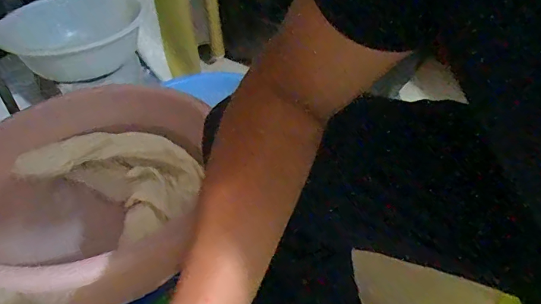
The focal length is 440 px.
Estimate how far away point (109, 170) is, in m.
0.595
